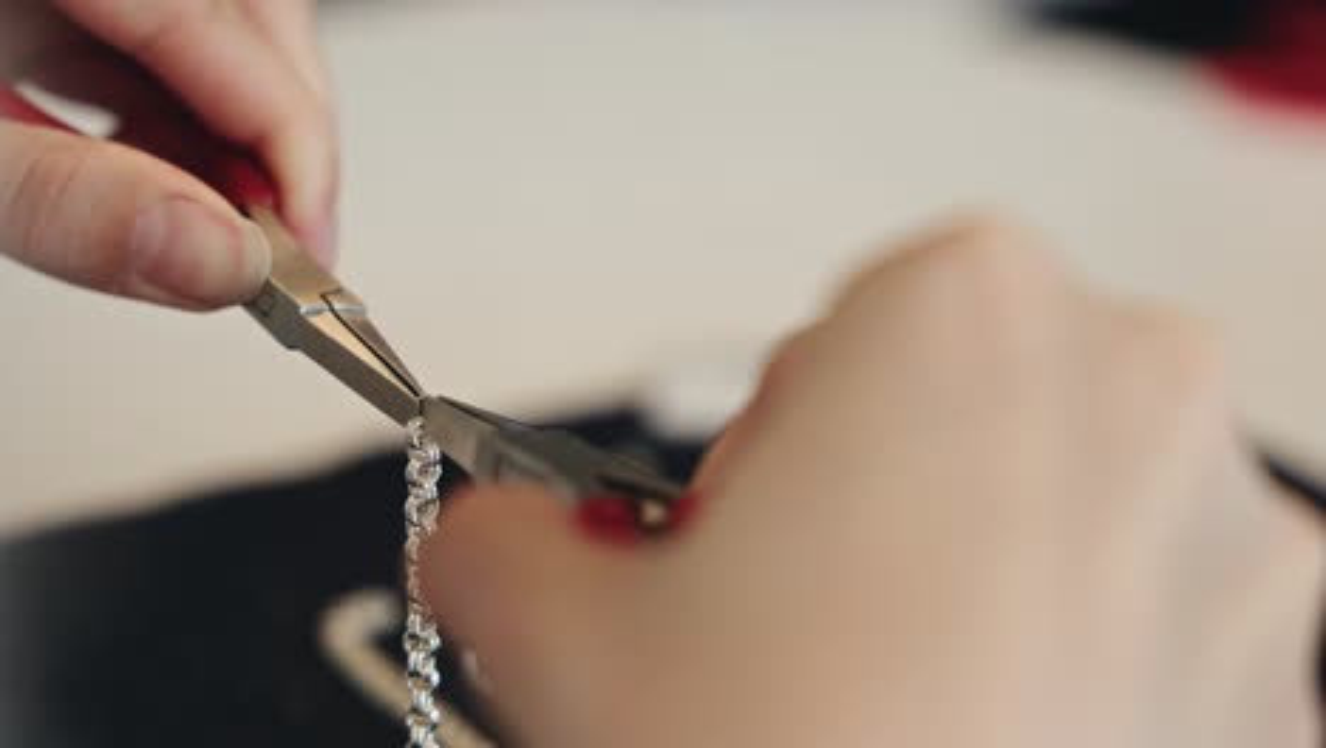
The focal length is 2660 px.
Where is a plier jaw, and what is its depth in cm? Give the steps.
Pixel: (330, 324)
Endpoints: (247, 211), (412, 417)
Apparent span = √((412 - 247)² + (417 - 211)²) = 264 px
Physical span ≈ 3.3 cm
Distance from the camera = focal length × physical span / apparent span = 2660 × 3.3 / 264 = 33.2 cm
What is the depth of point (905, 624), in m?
0.29
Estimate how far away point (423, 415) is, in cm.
31.8
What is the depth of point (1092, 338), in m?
0.32
